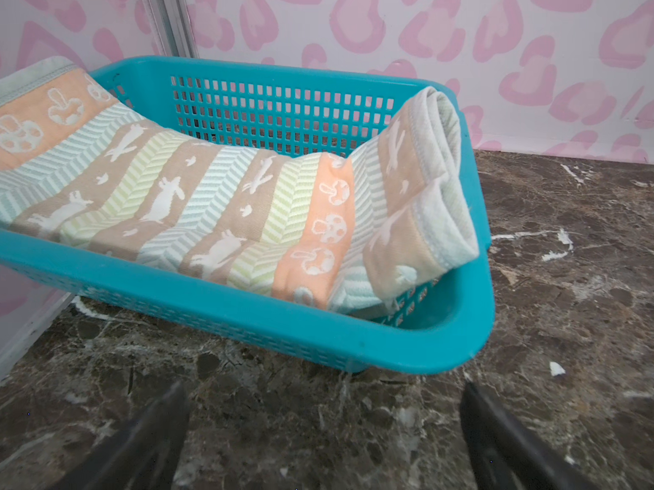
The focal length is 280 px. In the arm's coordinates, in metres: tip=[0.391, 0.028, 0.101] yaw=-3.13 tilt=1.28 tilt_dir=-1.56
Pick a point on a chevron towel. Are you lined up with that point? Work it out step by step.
Chevron towel: pixel (321, 230)
Spot straight below the gripper: (317, 465)
Offset right in the picture ≈ 0.003 m
Offset up in the picture ≈ 0.117 m
Picture right, in the arm's axes = (cos(yaw), sin(yaw)) = (cos(-3.13), sin(-3.13)) = (-1.000, -0.012)
Picture up, in the arm's axes = (-sin(yaw), cos(yaw)) = (0.012, -1.000)
Move = offset right × picture right + offset up × picture up = 0.003 × (-1.000, -0.012) + 0.117 × (0.012, -1.000) = (-0.002, -0.117) m
New position = tip + move = (0.391, 0.028) + (-0.002, -0.117) = (0.389, -0.089) m
Length of the move = √((-0.002)² + (-0.117)²) = 0.117 m
Lined up (within 0.02 m)? 0.117 ≥ 0.02, so no
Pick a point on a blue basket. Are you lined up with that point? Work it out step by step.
Blue basket: pixel (223, 102)
Spot straight below the gripper: (317, 465)
Offset right in the picture ≈ -0.104 m
Offset up in the picture ≈ 0.296 m
Picture right, in the arm's axes = (cos(yaw), sin(yaw)) = (cos(-3.13), sin(-3.13)) = (-1.000, -0.012)
Picture up, in the arm's axes = (-sin(yaw), cos(yaw)) = (0.012, -1.000)
Move = offset right × picture right + offset up × picture up = -0.104 × (-1.000, -0.012) + 0.296 × (0.012, -1.000) = (0.108, -0.295) m
New position = tip + move = (0.391, 0.028) + (0.108, -0.295) = (0.499, -0.267) m
Length of the move = √(0.108² + (-0.295)²) = 0.314 m
Lined up (within 0.02 m)? 0.314 ≥ 0.02, so no
